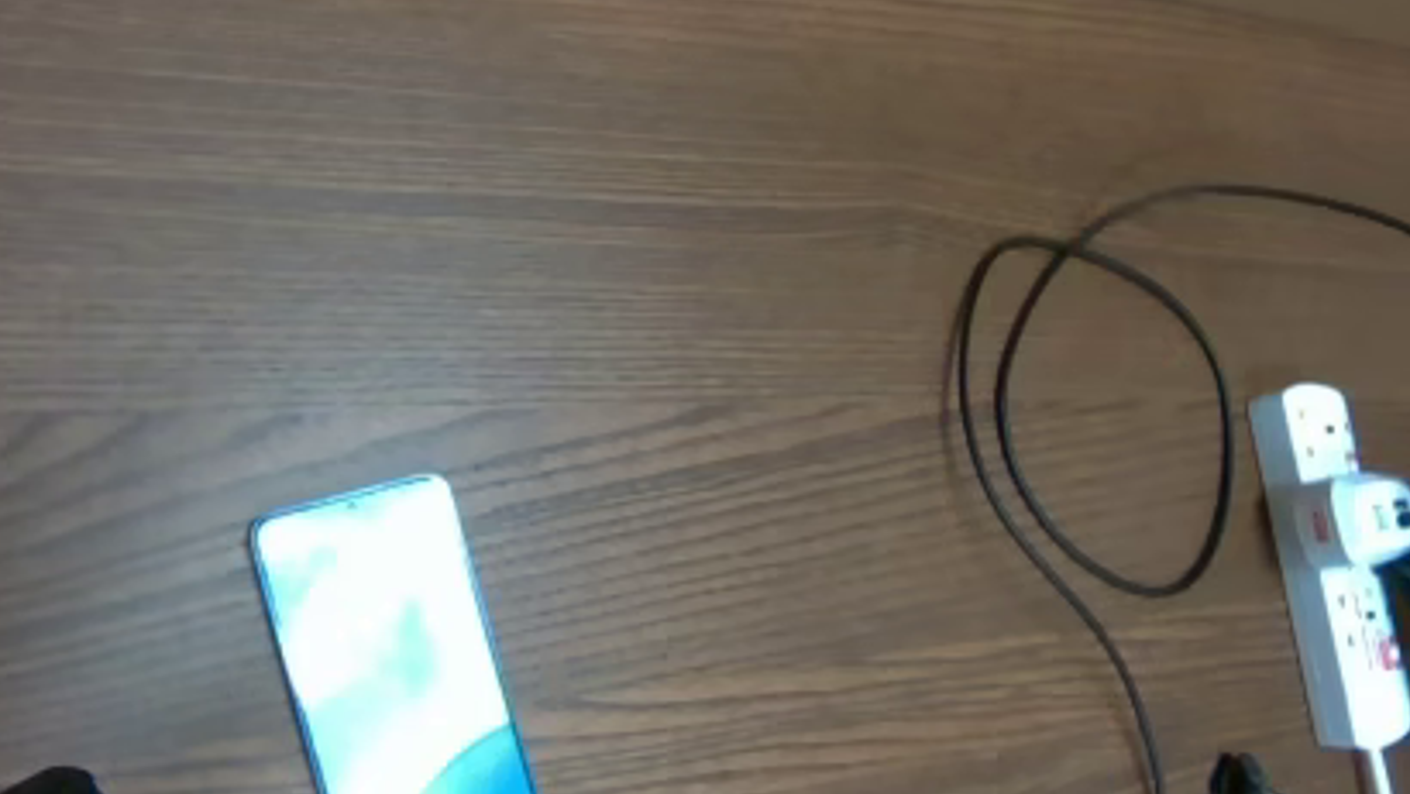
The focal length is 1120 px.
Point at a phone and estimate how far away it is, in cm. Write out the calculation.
Position in the image: (373, 596)
Opposite edges: (304, 732), (496, 678)
Span in the image = √((496 − 304)² + (732 − 678)²) = 199 px
True span ≈ 7.2 cm
Depth = focal length × true span ÷ span in the image = 1120 × 7.2 ÷ 199 = 40.5 cm
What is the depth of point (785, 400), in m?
0.522
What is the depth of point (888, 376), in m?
0.551
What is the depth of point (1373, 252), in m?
0.750
